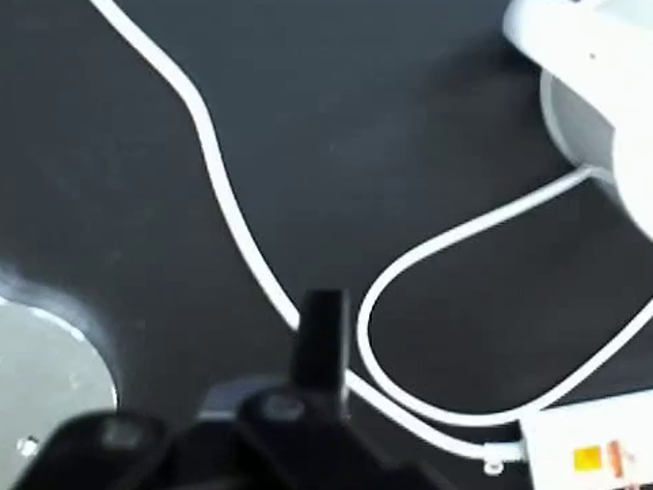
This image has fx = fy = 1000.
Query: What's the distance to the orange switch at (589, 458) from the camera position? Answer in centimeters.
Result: 66.5
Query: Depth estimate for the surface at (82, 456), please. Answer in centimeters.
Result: 11.1
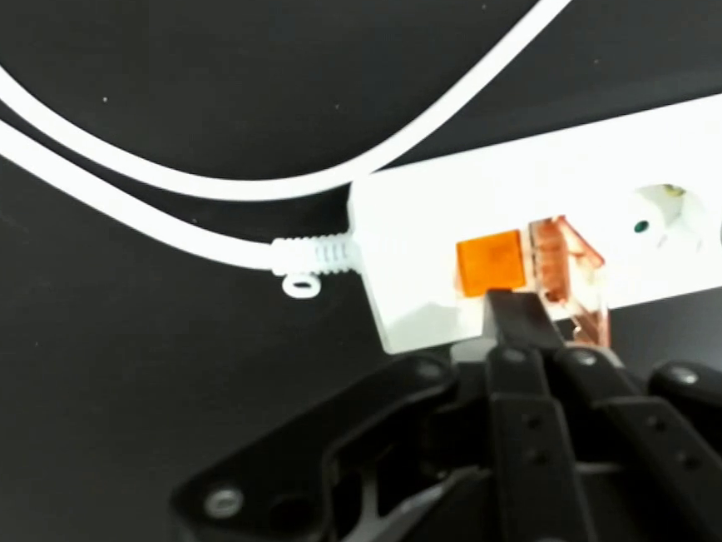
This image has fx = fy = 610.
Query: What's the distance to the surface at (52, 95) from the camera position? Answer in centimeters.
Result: 19.1
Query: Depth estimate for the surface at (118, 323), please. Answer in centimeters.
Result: 23.9
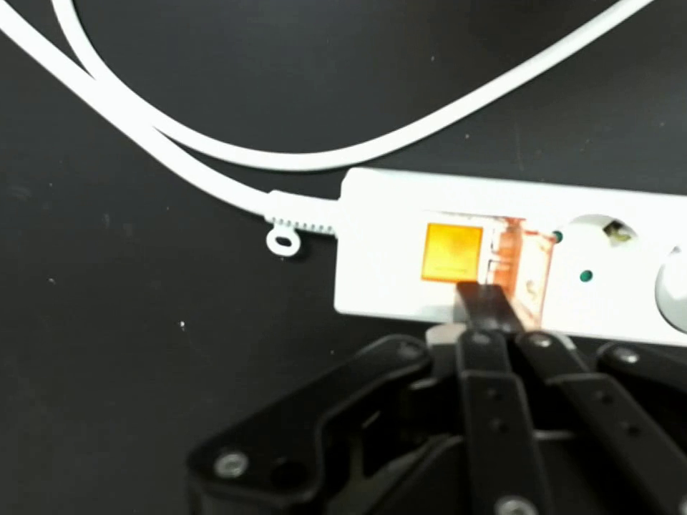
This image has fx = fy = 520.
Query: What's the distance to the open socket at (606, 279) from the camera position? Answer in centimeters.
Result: 17.3
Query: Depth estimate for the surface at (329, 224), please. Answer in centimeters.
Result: 19.7
